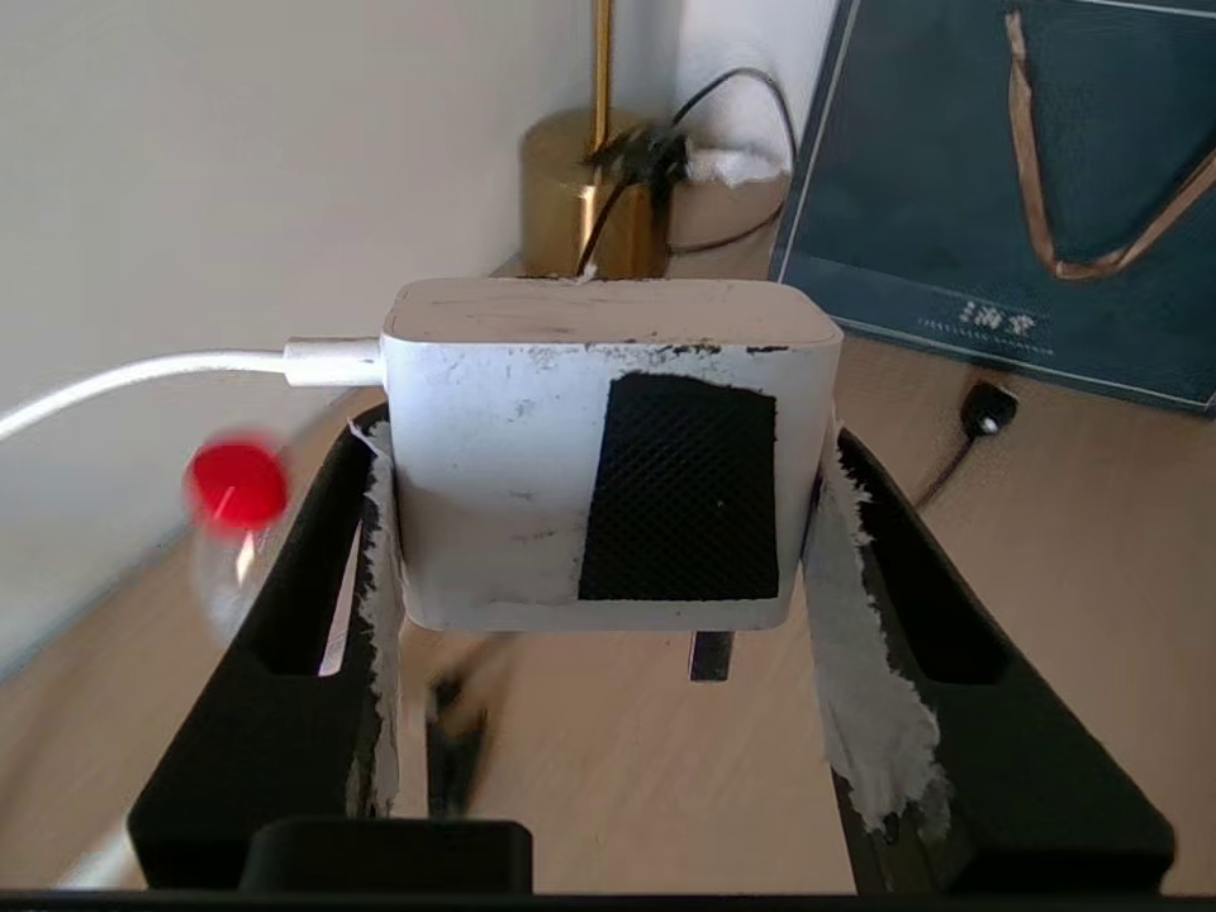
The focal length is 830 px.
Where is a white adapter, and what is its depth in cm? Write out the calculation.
Location: (612, 403)
Opposite edges: (395, 454), (819, 456)
Apparent size = √((819 − 395)² + (456 − 454)²) = 424 px
Physical size ≈ 5.8 cm
Distance from the camera = focal length × physical size ÷ apparent size = 830 × 5.8 ÷ 424 = 11.4 cm
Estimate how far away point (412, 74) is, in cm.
53.8
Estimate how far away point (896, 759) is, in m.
0.086
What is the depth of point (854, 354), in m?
0.664
